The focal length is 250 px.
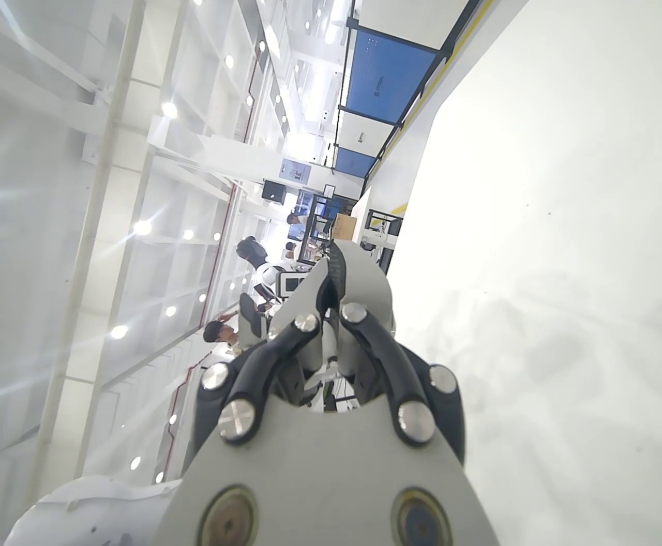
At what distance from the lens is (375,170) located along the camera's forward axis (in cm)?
491.2

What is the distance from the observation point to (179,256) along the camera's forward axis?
4.042m

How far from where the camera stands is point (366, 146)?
4.437m

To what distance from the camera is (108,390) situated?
318.2 cm

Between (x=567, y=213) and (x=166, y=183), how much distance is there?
4.300 metres

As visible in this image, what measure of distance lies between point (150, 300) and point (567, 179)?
15.095ft

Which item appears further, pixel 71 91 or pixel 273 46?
pixel 273 46

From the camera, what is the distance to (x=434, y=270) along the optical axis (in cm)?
36.2

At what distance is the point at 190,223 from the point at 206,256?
0.925 metres

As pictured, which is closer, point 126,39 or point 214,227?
point 126,39

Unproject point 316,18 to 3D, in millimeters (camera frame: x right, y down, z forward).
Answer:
(-327, -4219, 4030)

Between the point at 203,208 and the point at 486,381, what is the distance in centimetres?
493.8

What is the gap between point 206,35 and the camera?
3268 millimetres

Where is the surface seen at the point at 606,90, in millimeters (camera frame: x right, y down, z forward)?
(205, -128, 174)

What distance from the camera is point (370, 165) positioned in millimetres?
4982

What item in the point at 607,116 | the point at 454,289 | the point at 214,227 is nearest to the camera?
the point at 607,116

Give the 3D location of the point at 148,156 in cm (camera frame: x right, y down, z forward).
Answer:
(-216.3, -120.4, 266.6)

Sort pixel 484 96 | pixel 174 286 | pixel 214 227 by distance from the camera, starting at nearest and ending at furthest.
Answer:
pixel 484 96
pixel 174 286
pixel 214 227

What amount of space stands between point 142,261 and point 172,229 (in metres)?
0.671

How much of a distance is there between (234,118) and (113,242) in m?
2.979

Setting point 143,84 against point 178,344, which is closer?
point 143,84

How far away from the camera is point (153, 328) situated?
3.819 meters

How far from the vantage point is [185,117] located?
337.5cm
